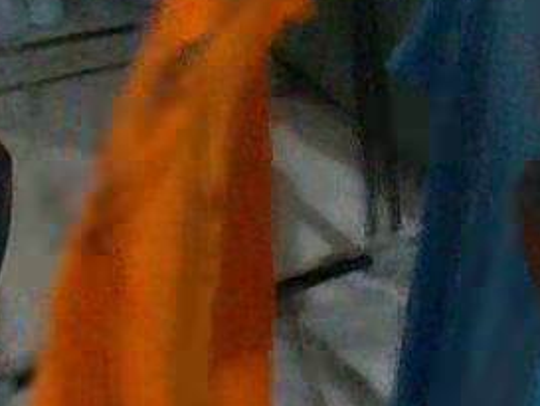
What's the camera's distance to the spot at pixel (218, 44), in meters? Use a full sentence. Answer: The depth of the spot at pixel (218, 44) is 0.331 m.
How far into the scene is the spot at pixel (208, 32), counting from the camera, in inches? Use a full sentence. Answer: The range from the camera to the spot at pixel (208, 32) is 12.7 in.
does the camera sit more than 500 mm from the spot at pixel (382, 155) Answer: Yes
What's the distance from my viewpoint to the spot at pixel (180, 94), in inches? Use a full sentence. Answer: The distance between the lens and the spot at pixel (180, 94) is 12.6 in.
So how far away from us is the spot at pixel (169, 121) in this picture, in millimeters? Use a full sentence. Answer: The spot at pixel (169, 121) sits 319 mm from the camera.
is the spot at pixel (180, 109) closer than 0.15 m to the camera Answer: No
